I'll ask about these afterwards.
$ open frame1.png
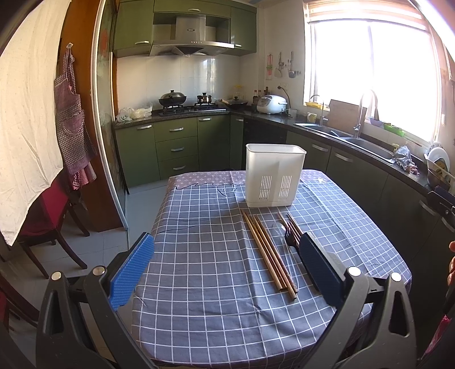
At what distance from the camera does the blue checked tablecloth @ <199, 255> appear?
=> 32.4 centimeters
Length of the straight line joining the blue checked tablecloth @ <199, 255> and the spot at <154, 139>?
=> 161.1 centimeters
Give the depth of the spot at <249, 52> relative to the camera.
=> 183.4 centimeters
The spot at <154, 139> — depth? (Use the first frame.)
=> 164.5 centimeters
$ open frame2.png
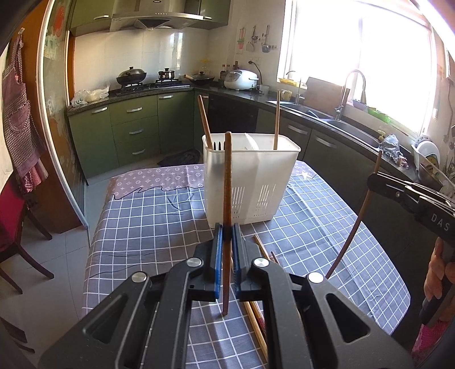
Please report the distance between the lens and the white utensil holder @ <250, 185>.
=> 26.7 centimeters
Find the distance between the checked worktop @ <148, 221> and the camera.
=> 31.5 centimeters
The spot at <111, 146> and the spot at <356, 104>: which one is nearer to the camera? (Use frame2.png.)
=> The spot at <356, 104>
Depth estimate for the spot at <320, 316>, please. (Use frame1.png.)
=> 19.4 centimeters
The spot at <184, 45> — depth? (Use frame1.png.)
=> 140.0 centimeters
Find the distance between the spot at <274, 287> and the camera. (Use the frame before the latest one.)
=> 26.0 centimeters
